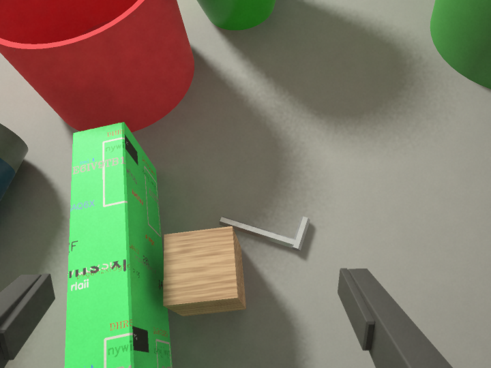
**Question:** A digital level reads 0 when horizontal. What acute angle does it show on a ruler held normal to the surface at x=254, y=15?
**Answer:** Roughly 16°

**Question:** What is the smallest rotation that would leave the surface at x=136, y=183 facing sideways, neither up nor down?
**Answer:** Roughly 0°

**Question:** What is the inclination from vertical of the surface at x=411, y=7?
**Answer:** Roughly 90°

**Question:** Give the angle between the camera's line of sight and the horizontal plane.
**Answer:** Roughly 63°

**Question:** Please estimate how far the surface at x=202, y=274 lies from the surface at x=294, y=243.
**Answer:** Roughly 2 inches

